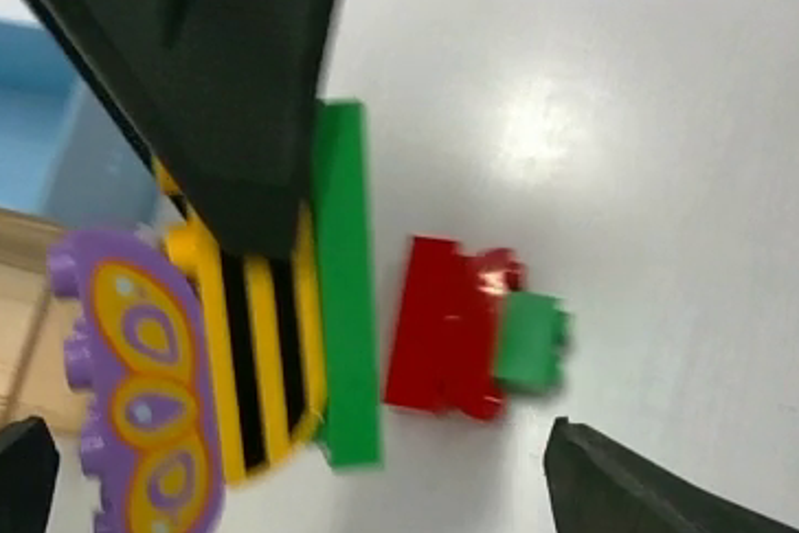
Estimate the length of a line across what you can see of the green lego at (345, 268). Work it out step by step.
Real span ≈ 6.2 cm
Endpoints: (342, 101), (350, 465)
Apparent span = √((350 - 342)² + (465 - 101)²) = 364 px
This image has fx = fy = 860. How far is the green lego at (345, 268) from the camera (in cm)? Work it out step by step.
Depth = focal length × real span / apparent span = 860 × 6.2 / 364 = 14.6 cm
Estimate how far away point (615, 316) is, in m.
0.327
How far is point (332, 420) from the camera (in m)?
0.150
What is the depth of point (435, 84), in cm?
36.3
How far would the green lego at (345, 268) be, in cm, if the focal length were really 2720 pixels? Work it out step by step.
Depth = focal length × real span / apparent span = 2720 × 6.2 / 364 = 46.3 cm
